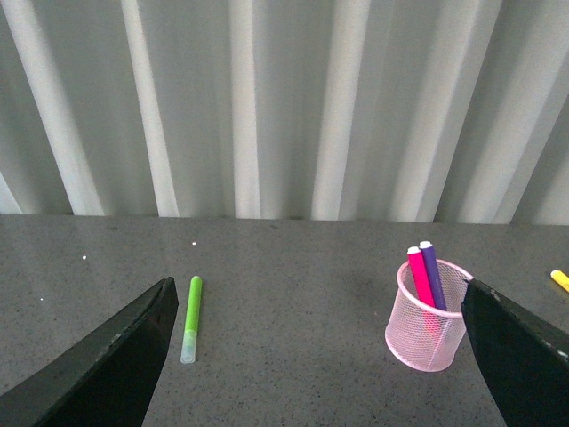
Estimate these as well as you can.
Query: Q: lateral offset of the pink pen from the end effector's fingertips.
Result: 0.127 m to the right
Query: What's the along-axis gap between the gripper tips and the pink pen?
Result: roughly 0.225 m
